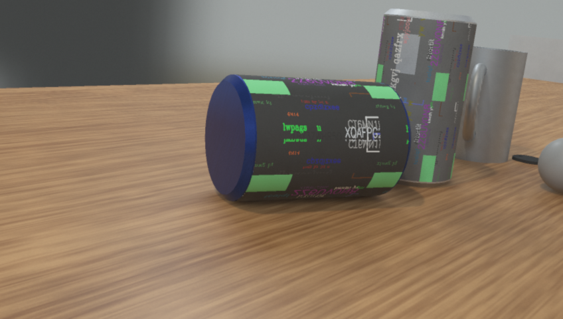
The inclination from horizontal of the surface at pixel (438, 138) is 90°.
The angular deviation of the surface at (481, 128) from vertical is 0°.
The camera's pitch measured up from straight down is 77°.
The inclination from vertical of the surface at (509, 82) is 0°.
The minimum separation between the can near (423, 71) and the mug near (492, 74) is 4.1 cm.
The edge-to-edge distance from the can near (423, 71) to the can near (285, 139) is 2.3 cm.
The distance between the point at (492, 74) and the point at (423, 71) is 14.2 cm.
